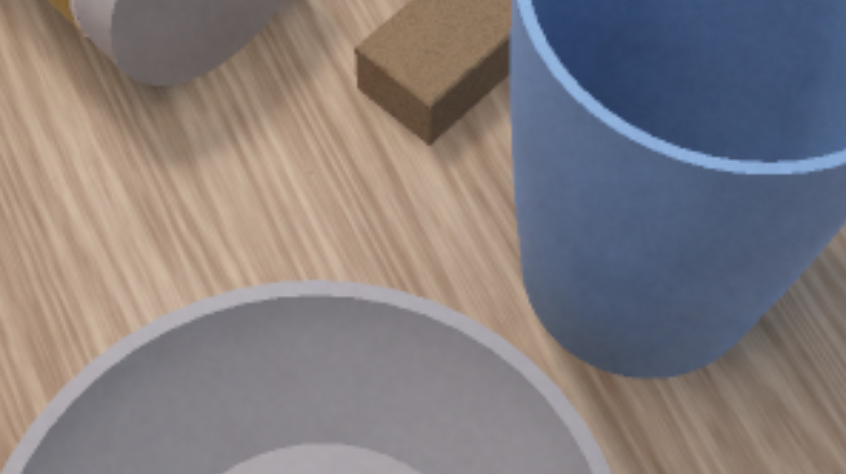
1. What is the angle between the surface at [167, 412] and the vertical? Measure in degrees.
approx. 39 degrees
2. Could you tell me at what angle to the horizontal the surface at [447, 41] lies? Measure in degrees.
approx. 0 degrees
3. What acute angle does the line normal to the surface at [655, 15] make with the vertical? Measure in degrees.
approx. 85 degrees
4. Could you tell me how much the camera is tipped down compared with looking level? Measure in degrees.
approx. 62 degrees
